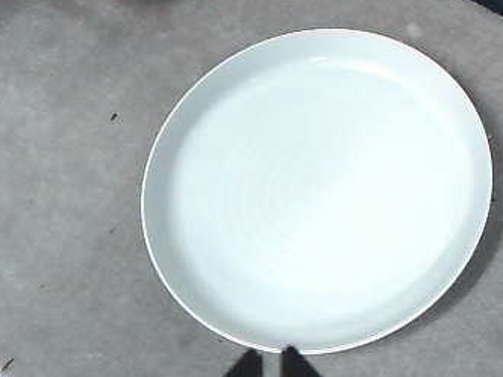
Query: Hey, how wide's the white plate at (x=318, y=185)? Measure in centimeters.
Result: Approximately 18.3 cm.
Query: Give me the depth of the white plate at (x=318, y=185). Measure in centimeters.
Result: Approximately 36.9 cm.
